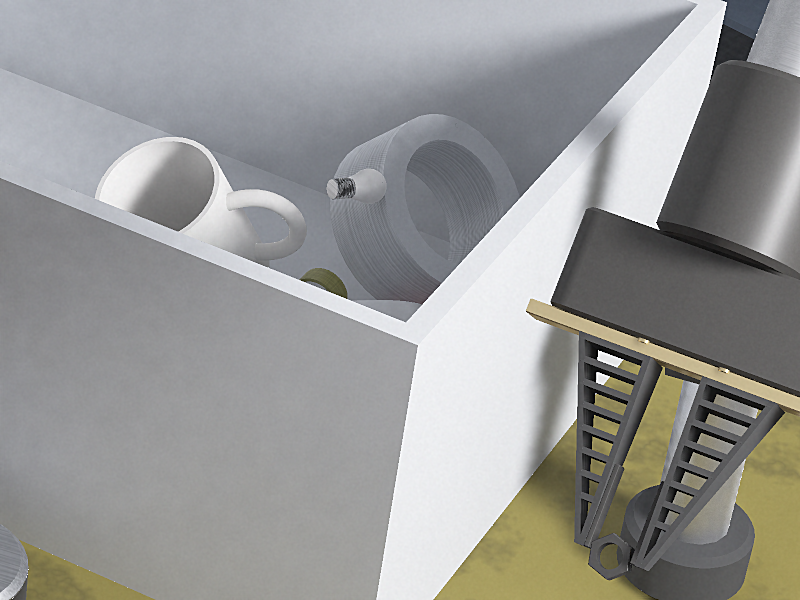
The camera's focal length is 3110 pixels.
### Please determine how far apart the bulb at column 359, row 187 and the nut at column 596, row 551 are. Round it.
0.6 meters

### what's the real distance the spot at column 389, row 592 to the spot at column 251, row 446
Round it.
0.1 meters

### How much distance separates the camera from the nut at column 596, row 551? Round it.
1.2 meters

